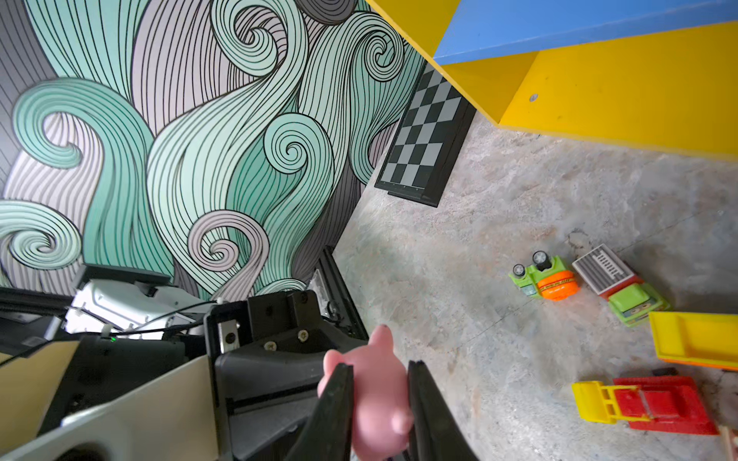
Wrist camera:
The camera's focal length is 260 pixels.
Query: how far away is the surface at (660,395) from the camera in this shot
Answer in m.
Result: About 0.154 meters from the camera.
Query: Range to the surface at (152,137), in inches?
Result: Approximately 20.6 inches.
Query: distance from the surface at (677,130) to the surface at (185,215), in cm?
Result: My estimate is 77.7 centimeters.
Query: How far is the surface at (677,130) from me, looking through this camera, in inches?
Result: The camera is 7.9 inches from the surface at (677,130).
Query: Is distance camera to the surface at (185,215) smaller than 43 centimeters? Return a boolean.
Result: False
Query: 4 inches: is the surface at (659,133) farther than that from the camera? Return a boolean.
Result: True
